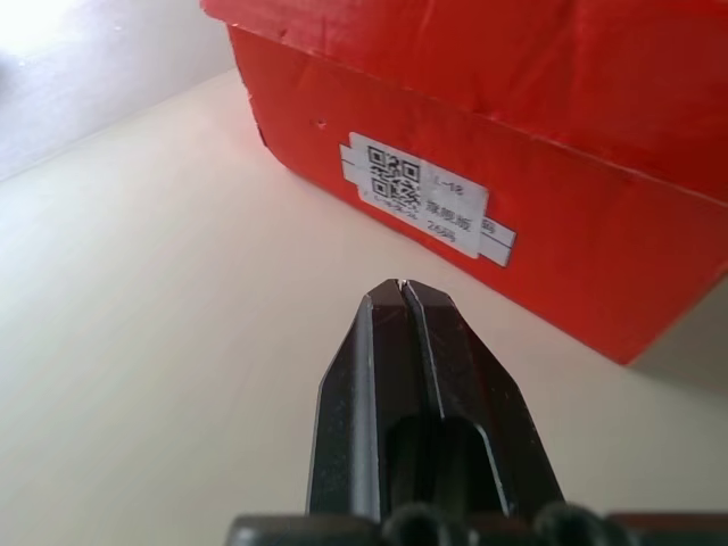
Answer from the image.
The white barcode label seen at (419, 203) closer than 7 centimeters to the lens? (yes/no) No.
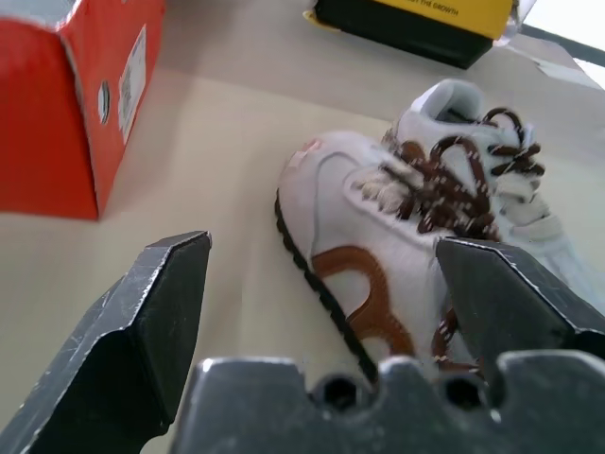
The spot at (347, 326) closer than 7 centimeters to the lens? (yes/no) No.
